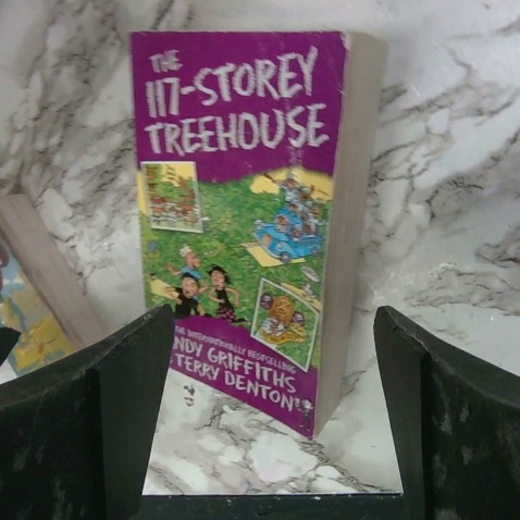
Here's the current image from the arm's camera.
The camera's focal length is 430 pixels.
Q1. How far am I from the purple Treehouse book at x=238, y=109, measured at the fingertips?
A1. approx. 10.1 cm

